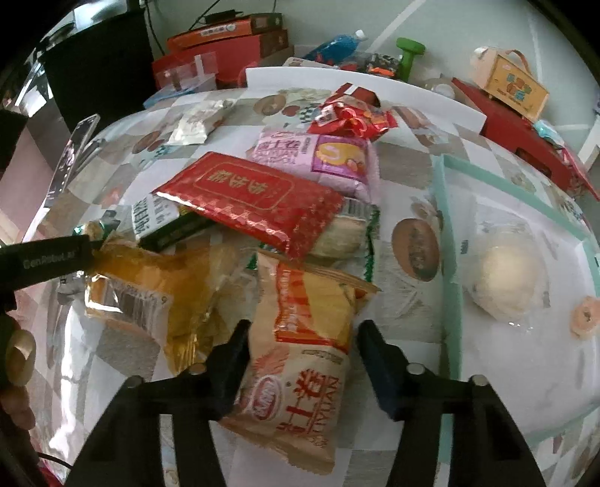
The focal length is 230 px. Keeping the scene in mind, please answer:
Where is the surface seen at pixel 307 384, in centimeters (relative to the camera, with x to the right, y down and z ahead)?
(0.2, 4.5, 7.9)

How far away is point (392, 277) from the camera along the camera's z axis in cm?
13.9

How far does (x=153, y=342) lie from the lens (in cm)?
11.7

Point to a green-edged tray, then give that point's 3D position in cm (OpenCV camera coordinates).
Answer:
(450, 262), at (9.3, -0.1, 12.6)

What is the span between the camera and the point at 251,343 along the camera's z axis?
3.55 inches

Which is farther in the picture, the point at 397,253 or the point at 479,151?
the point at 479,151

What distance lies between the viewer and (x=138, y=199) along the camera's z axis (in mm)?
173

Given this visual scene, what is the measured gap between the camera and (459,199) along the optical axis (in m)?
0.173

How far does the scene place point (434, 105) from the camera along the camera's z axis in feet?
0.826

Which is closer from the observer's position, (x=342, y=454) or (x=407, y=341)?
(x=342, y=454)

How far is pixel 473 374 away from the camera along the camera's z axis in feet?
0.342

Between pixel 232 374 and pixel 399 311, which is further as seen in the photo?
pixel 399 311

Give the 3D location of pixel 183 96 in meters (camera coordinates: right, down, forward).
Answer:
(-0.199, -0.280, 0.268)

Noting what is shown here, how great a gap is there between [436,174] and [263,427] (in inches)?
8.49

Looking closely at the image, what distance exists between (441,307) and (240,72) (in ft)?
1.398

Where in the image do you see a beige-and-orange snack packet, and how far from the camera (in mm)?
(300, 360), 82 mm

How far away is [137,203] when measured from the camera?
0.449 feet

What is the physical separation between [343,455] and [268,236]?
12.2 centimetres

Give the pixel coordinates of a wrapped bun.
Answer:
(506,277)

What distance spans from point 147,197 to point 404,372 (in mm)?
190

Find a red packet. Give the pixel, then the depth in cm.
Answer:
(251, 202), 12.0 cm
